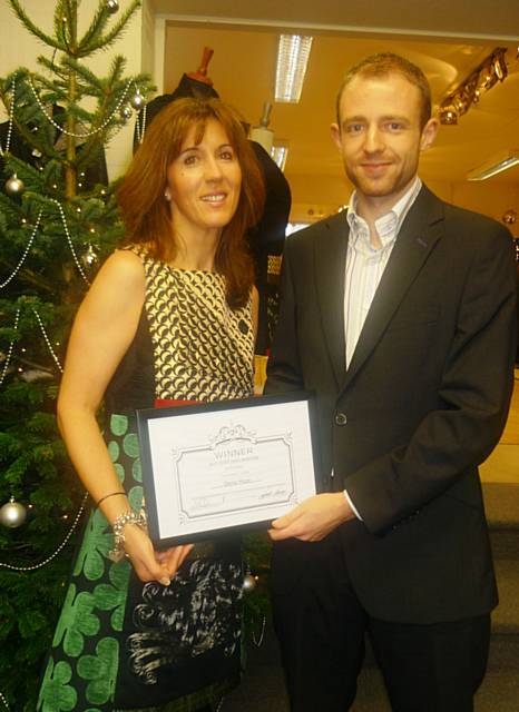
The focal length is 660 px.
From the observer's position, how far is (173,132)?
152cm

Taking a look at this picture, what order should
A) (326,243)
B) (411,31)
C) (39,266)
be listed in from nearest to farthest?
(326,243) → (39,266) → (411,31)

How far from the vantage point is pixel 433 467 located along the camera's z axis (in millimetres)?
1292

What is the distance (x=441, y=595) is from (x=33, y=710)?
123 cm

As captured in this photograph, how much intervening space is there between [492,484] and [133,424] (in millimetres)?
2736

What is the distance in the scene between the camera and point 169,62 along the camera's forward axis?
18.5 feet

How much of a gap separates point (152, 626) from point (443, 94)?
641 centimetres

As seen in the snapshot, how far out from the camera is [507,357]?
1.33 meters

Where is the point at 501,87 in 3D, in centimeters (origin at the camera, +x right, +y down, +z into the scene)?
(234, -259, 635)

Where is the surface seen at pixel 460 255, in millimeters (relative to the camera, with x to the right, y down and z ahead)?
(410, -206, 1343)

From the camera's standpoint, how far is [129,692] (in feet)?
4.57

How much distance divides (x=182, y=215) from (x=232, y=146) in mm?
207

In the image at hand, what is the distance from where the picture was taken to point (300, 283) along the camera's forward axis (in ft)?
5.19

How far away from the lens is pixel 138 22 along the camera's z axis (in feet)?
8.16

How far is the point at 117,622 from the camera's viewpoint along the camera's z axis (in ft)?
4.61

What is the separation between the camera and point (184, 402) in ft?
4.72

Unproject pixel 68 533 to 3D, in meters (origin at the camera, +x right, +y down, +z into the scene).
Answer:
(-0.54, 0.51, 1.87)

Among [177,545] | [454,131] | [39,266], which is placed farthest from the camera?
[454,131]

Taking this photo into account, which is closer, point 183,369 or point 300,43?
point 183,369

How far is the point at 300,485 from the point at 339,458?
11 cm

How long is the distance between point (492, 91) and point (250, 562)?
234 inches

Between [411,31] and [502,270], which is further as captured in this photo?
[411,31]

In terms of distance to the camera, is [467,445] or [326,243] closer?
[467,445]
